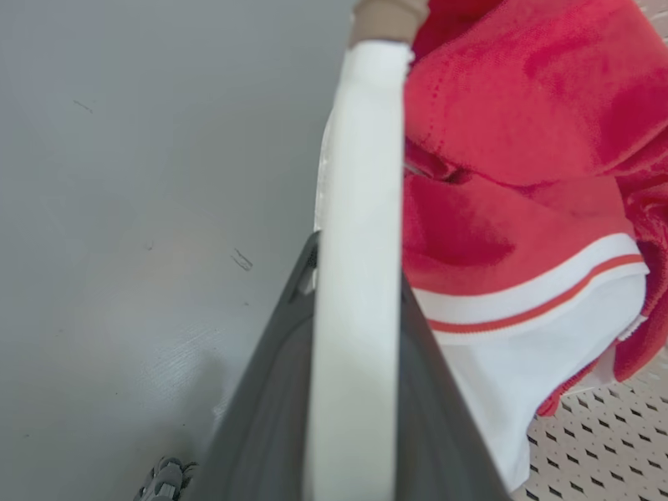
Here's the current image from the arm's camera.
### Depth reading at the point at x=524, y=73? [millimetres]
110

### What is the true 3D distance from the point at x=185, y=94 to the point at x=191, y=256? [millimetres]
149

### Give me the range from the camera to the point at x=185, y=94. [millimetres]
359

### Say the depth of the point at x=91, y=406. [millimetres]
384

